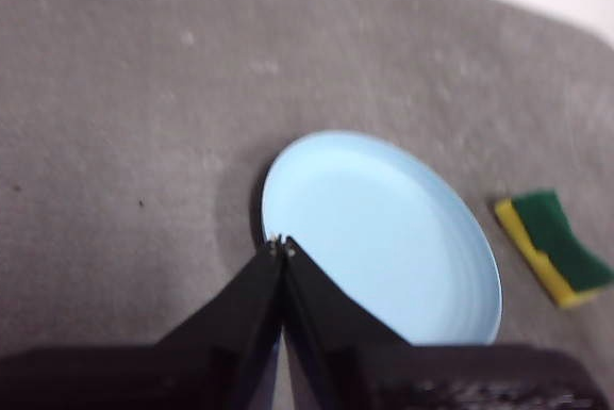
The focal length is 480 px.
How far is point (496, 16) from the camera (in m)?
0.85
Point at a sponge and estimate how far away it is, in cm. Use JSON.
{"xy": [556, 246], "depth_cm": 43.9}
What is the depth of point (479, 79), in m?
0.66
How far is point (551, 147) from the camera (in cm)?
61.9
